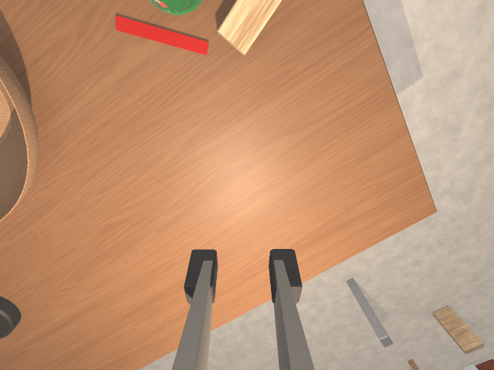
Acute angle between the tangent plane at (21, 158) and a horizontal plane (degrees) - 40°
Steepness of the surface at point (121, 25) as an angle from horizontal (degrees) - 0°
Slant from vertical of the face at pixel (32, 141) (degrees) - 11°
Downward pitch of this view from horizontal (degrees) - 64°
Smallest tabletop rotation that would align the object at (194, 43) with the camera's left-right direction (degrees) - 14°
